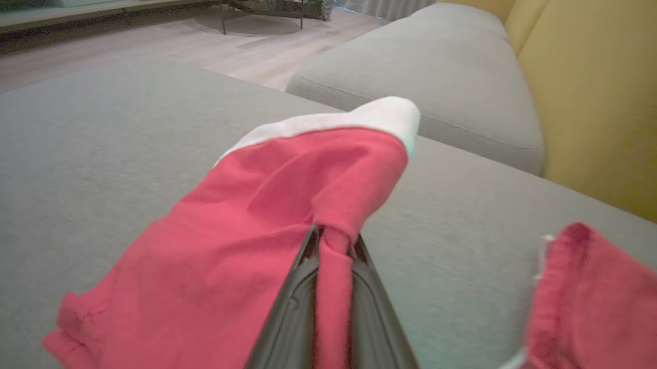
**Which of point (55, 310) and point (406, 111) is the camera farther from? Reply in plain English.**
Given point (55, 310) and point (406, 111), the farther one from the lens is point (55, 310).

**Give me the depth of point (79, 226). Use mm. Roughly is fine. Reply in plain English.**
The range from the camera to point (79, 226) is 177 millimeters.

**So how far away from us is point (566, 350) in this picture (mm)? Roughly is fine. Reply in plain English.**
The distance from the camera to point (566, 350) comes out to 120 millimeters.

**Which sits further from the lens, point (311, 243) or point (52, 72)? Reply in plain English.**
Of the two, point (52, 72) and point (311, 243), the farther is point (52, 72).

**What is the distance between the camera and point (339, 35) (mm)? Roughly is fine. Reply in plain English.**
The range from the camera to point (339, 35) is 2209 millimeters.

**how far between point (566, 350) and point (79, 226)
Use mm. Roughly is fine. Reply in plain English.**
The distance of point (566, 350) from point (79, 226) is about 309 millimeters.

